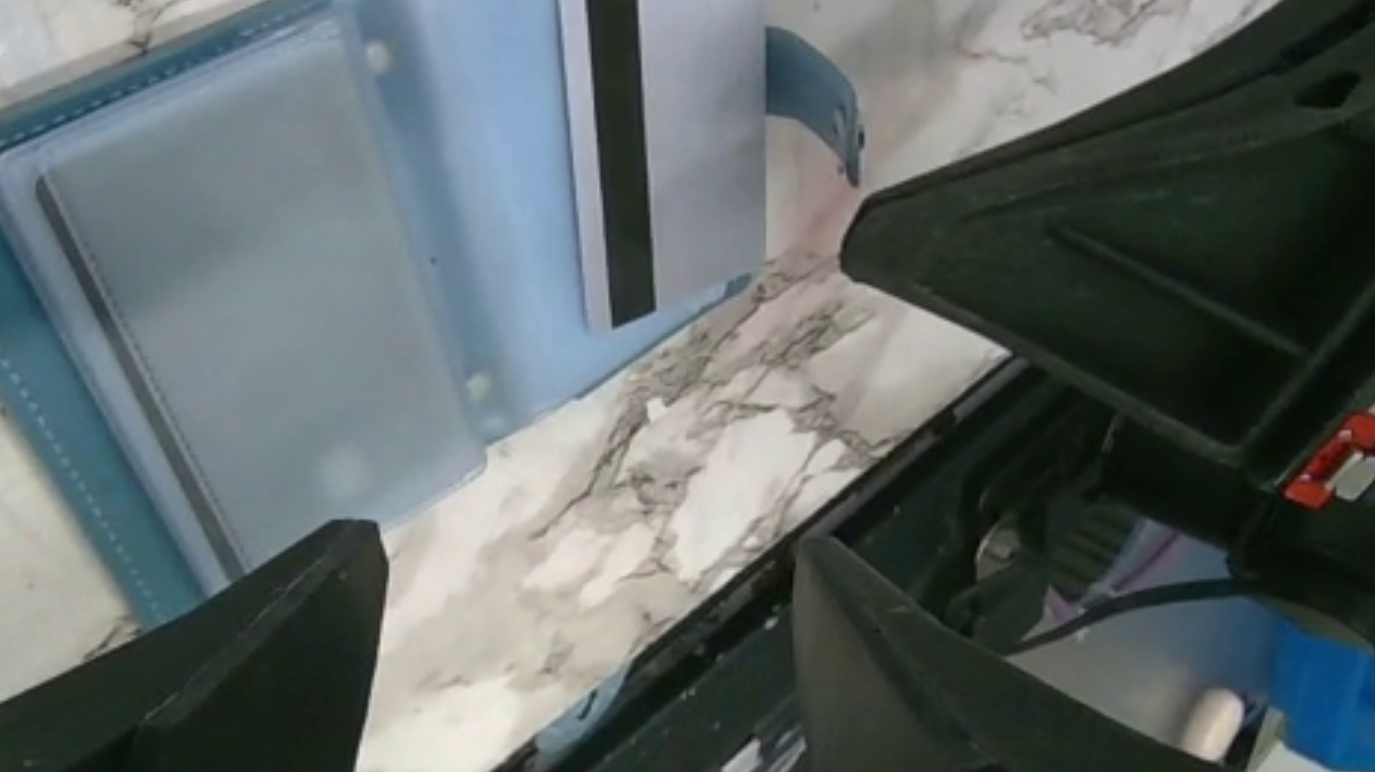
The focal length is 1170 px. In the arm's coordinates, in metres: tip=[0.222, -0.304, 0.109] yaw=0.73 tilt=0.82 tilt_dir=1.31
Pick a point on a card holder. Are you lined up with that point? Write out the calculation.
Card holder: pixel (256, 271)
Going straight down, the gripper lands at: (272, 369)
Gap right in the image ≈ 0.000 m
Gap up in the image ≈ 0.018 m
Image right, in the arm's axes = (cos(yaw), sin(yaw)) = (cos(0.73), sin(0.73)) = (0.745, 0.667)
Image up, in the arm's axes = (-sin(yaw), cos(yaw)) = (-0.667, 0.745)
Move = gap right × image right + gap up × image up = 0.000 × (0.745, 0.667) + 0.018 × (-0.667, 0.745) = (-0.012, 0.013) m
Target = tip + move = (0.222, -0.304) + (-0.012, 0.013) = (0.210, -0.291) m
Distance to move = √((-0.012)² + 0.013²) = 0.018 m
Lined up (within 0.02 m)? 0.018 < 0.02, so yes
